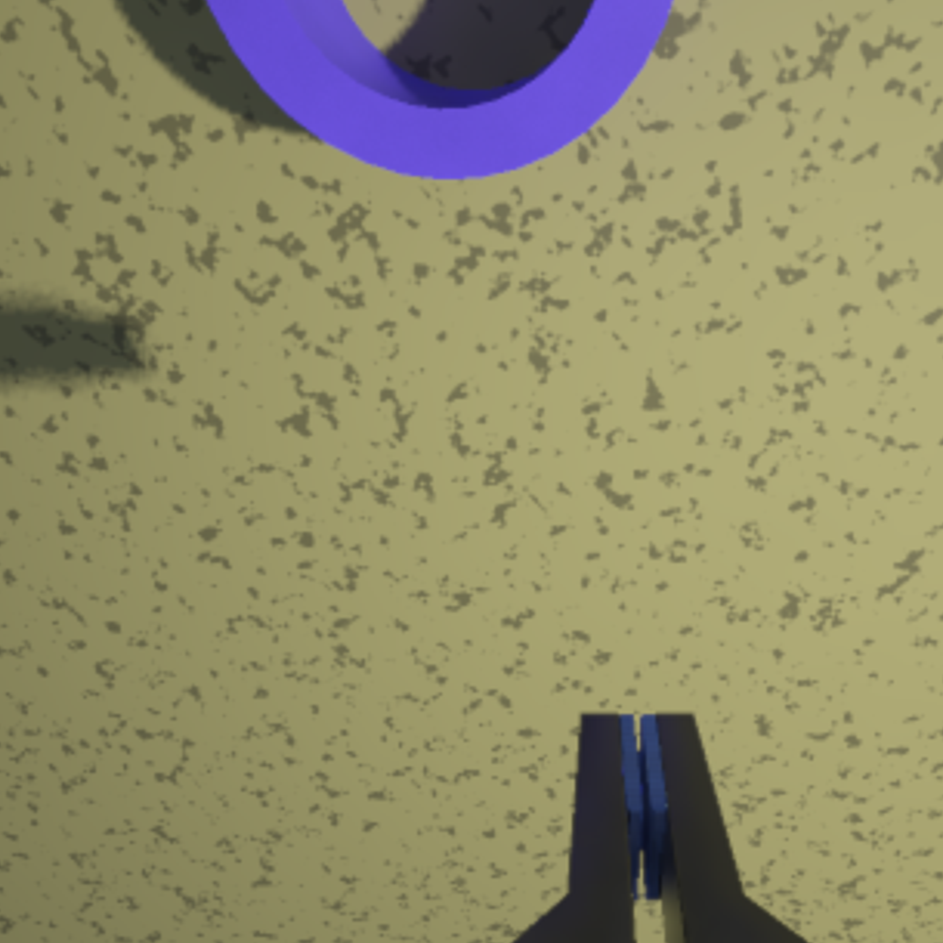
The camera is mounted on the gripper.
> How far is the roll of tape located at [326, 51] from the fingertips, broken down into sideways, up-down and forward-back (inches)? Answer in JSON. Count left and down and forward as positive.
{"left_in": 2.6, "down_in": -3.8, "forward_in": 4.5}
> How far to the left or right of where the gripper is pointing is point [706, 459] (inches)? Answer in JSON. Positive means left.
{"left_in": -1.6}
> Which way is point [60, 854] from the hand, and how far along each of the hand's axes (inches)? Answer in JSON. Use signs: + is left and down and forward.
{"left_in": 10.4, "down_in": 10.8, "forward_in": 6.8}
